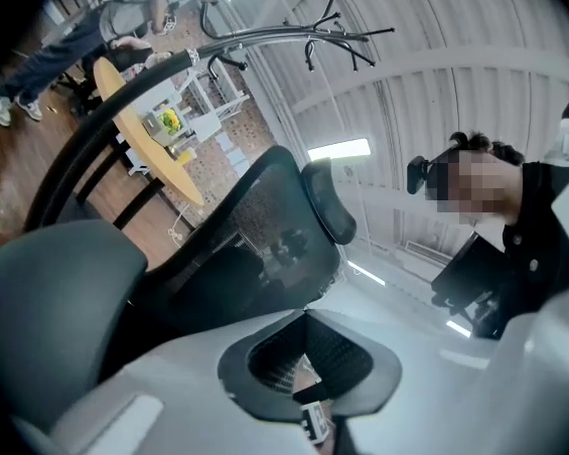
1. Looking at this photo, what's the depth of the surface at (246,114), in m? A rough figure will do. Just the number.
2.1
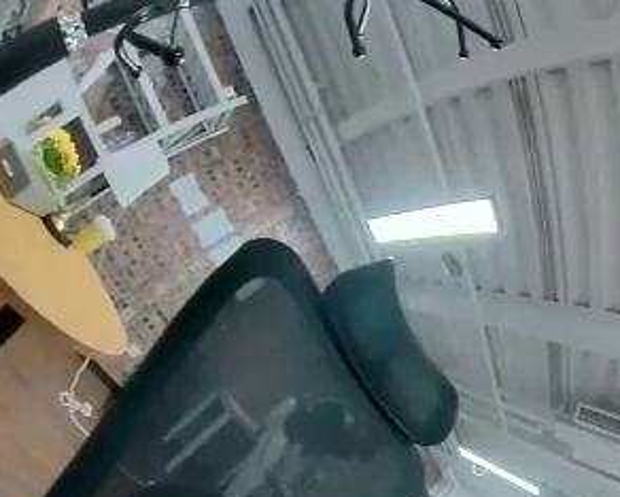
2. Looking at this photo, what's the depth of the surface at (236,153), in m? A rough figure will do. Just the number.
2.6
